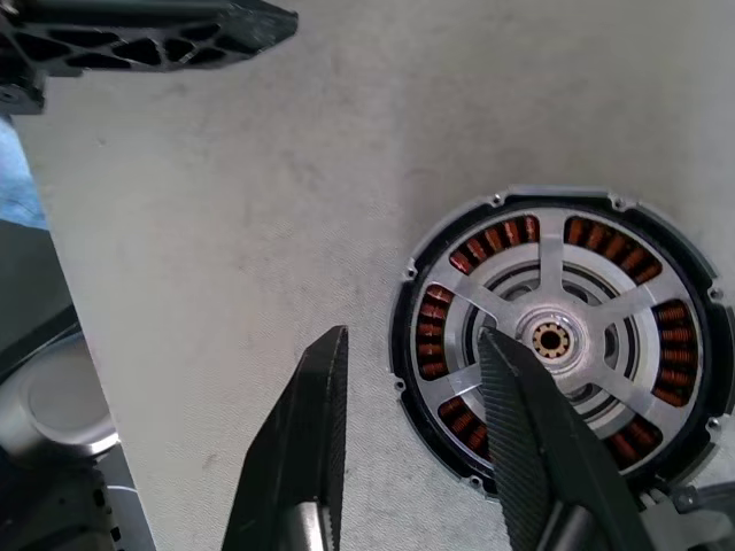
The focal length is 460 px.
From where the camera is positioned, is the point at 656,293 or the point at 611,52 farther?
the point at 611,52

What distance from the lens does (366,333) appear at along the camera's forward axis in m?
0.176

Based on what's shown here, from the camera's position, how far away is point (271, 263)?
190mm

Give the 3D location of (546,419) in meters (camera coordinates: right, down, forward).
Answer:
(0.029, 0.022, 0.070)

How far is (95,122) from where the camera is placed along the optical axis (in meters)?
0.225

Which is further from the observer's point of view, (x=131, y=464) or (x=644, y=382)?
(x=131, y=464)

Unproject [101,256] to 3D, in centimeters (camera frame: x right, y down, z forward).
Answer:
(-12.3, -0.9, 21.3)

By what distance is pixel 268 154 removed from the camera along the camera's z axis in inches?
7.79

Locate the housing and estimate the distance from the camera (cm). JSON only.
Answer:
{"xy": [562, 343], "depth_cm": 11.2}

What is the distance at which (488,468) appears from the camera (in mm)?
110

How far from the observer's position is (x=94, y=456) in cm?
32.4

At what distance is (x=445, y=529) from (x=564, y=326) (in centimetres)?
9.3

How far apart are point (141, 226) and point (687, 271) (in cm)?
20.9

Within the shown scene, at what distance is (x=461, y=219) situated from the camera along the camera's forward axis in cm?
12.1

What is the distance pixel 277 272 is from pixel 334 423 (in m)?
0.124

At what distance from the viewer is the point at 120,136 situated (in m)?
0.221

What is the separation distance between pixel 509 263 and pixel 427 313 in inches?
0.98

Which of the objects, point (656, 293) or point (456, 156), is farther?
point (456, 156)
